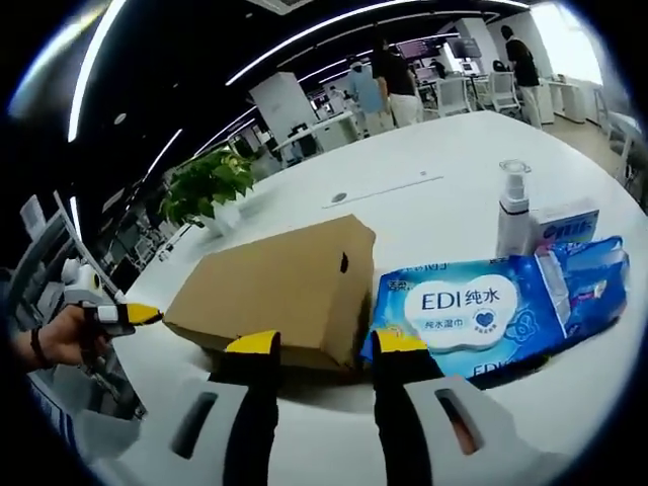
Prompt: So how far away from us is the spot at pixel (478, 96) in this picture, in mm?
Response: Approximately 1770 millimeters.

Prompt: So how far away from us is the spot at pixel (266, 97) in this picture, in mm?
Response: Approximately 4585 millimeters.

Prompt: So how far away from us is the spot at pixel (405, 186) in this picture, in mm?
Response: Approximately 417 millimeters.

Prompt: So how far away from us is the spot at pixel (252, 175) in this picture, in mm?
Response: Approximately 691 millimeters.

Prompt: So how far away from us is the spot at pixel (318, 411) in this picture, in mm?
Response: Approximately 158 millimeters.

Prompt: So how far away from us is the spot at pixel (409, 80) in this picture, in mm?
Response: Approximately 1660 millimeters.

